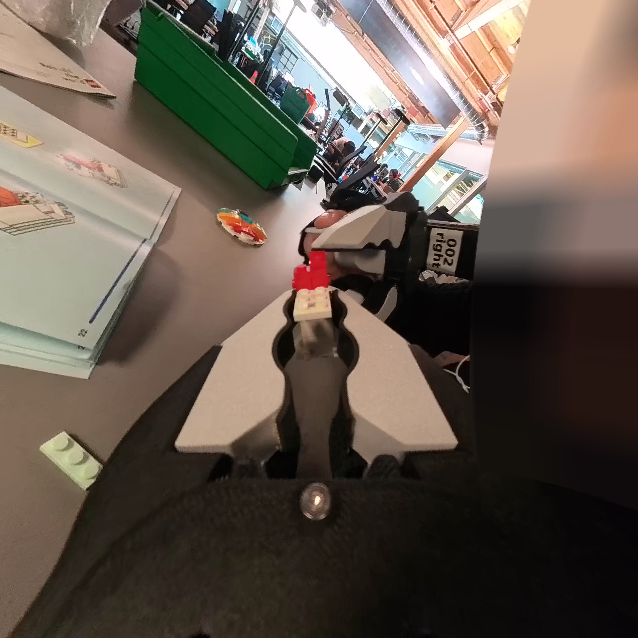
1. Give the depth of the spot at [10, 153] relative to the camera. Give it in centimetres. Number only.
17.9
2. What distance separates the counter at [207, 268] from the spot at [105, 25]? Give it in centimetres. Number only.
410.6
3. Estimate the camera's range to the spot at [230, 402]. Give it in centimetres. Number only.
7.4
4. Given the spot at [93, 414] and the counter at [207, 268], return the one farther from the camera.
counter at [207, 268]
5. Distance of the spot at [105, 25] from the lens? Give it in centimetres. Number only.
256.5
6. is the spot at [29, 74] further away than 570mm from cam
No
